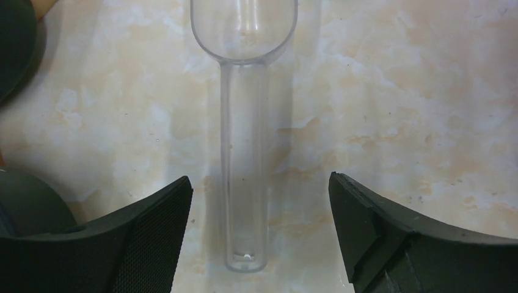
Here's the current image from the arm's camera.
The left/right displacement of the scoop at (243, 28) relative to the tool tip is 1.4cm left.
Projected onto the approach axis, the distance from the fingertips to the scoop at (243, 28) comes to 10.1cm.
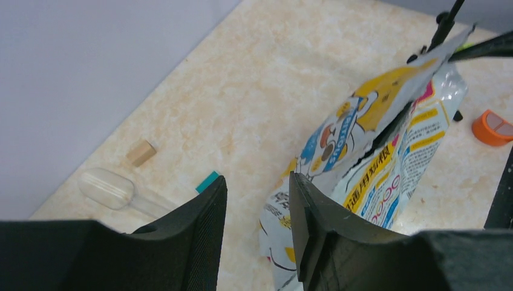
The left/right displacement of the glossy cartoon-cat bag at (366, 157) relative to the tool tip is 9.0cm right.
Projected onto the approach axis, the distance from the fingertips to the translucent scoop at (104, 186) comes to 16.6cm.
